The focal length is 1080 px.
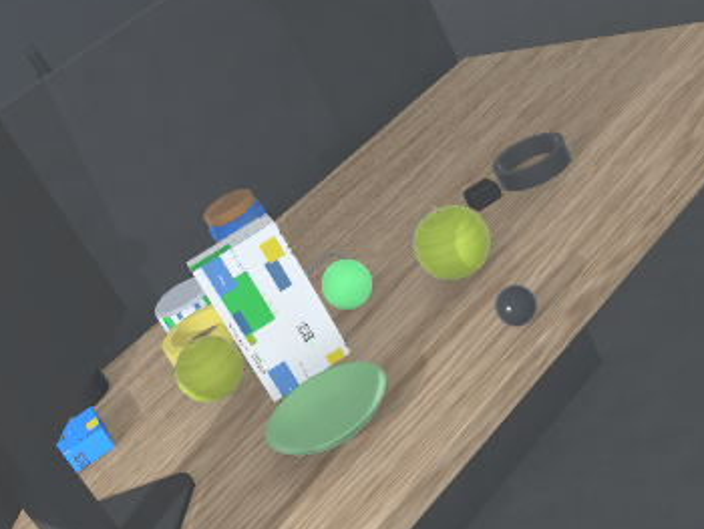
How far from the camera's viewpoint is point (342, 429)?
1.019 m

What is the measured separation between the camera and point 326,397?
107.6 centimetres

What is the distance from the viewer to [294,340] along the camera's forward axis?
1.116 meters

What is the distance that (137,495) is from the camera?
108.3 centimetres

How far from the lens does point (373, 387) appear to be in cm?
104.3

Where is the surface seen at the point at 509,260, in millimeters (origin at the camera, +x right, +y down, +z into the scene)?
(167, -4, 1147)

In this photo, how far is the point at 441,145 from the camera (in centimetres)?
151.4

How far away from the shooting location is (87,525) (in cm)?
97.5

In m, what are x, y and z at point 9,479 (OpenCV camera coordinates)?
(-0.293, 0.184, 0.926)

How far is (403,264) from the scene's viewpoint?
1258mm

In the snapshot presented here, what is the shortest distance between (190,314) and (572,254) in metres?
0.512

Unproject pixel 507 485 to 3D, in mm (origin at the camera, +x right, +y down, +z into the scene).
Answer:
(276, 391, 1930)

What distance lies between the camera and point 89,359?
112.1 centimetres
